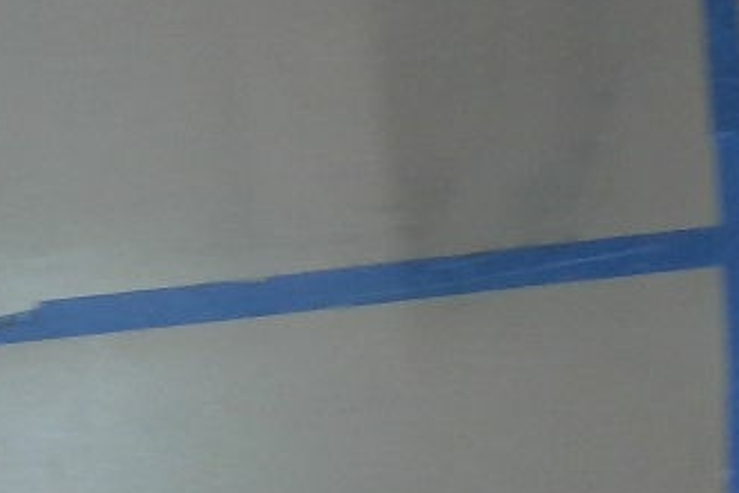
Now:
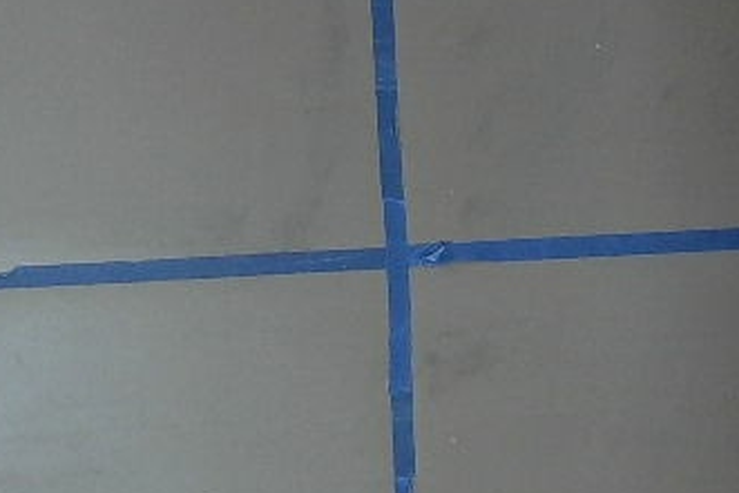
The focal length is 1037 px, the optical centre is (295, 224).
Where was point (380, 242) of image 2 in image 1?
[710, 216]
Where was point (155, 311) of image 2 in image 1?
[296, 367]
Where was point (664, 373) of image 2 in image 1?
out of view
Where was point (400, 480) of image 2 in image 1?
out of view
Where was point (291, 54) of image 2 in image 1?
out of view
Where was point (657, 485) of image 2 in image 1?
out of view
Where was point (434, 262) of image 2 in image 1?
out of view
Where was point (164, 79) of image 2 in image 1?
out of view
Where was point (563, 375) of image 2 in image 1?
out of view
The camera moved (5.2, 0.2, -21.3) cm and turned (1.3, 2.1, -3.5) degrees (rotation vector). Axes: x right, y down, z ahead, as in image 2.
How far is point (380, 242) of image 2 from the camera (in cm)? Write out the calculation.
Same point in image 1: (710, 216)
Lens distortion: small
Without the rotation = (710, 216) rotated by (-1.3, -2.1, 3.5) degrees = (666, 263)
Parallax in x = 666 - 380 = 286 px
Pixels from centre = 666 - 295 = 371 px
Depth = (focal length * move right - pixels from centre * move ahead) / parallax = (1037 * 5.2 - 371 * (-21.3)) / 286 = (5392.4 - (-7902.3)) / 286 = 13294.7 / 286 = 46.5 cm
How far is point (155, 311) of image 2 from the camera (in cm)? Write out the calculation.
Same point in image 1: (296, 367)
Lens distortion: small
Without the rotation = (296, 367) rotated by (-1.3, -2.1, 3.5) degrees = (248, 390)
Parallax in x = 248 - 155 = 93 px
Pixels from centre = 248 - 295 = -47 px
Depth = (focal length * move right - pixels from centre * move ahead) / parallax = (1037 * 5.2 - (-47) * (-21.3)) / 93 = (5392.4 - 1001.1) / 93 = 4391.3 / 93 = 47.2 cm
